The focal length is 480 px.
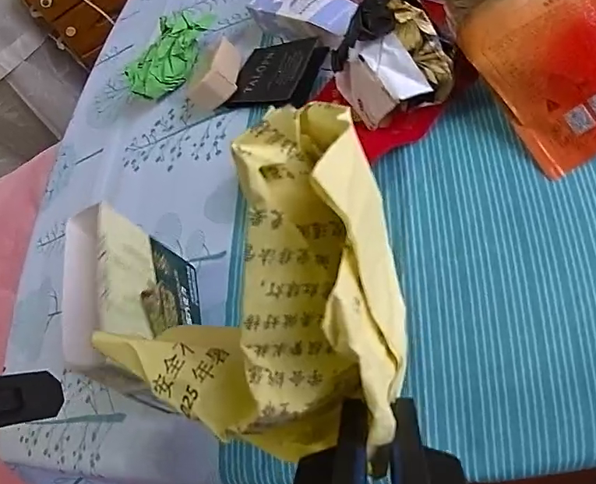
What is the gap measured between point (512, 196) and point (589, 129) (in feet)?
0.193

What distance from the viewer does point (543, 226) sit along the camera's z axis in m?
0.220

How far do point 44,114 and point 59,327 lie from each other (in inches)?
47.92

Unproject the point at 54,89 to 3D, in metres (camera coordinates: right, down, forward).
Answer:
(-0.766, -0.478, 1.288)

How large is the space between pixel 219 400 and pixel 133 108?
382mm

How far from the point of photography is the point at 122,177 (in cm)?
38.2

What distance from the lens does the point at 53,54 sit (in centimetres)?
126.0

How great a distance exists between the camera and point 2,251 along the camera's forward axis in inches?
26.62

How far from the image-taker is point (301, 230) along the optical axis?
0.314 feet

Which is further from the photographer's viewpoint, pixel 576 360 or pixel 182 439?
pixel 182 439

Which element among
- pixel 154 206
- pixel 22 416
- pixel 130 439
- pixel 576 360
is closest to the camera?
pixel 22 416

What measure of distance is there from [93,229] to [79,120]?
32.5cm

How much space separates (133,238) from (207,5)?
355 millimetres

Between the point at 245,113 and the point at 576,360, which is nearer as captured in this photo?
the point at 576,360

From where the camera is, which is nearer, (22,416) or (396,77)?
(22,416)

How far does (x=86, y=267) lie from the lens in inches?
8.04

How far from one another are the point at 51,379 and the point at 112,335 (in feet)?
0.203

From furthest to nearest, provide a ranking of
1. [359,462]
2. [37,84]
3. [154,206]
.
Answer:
1. [37,84]
2. [154,206]
3. [359,462]

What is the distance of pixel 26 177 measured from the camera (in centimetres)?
73.1

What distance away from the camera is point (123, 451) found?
0.264 metres

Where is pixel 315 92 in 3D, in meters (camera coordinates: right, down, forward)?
(0.010, -0.107, 0.331)

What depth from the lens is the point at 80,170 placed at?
1.383 feet

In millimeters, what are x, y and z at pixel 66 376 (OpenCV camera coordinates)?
(-174, 92, 313)
